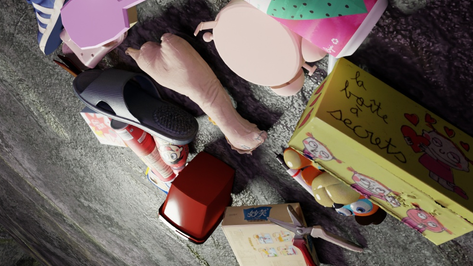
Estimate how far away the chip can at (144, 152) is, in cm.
93.0
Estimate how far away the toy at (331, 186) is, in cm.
66.3
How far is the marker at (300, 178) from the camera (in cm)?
76.9
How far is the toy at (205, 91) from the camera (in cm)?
76.0
